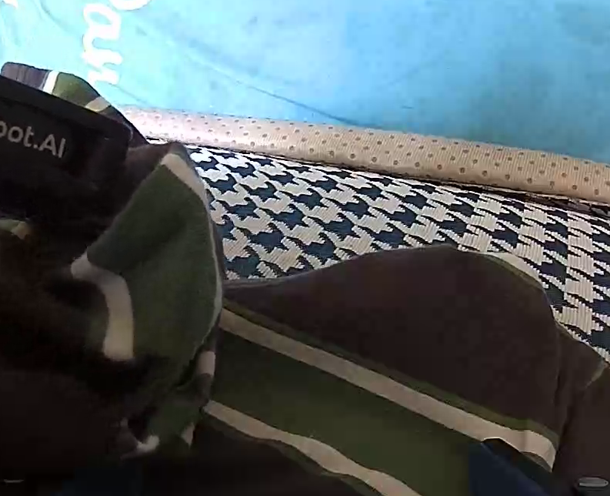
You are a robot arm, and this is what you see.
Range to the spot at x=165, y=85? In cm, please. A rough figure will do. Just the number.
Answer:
41
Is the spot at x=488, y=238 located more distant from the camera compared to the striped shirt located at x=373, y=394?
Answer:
yep
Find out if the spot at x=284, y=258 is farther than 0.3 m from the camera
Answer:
nope
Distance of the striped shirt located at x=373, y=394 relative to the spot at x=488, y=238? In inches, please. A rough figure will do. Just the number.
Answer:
6
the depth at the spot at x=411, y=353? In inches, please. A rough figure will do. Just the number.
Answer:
6
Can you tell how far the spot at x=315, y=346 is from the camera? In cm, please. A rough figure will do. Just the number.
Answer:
15
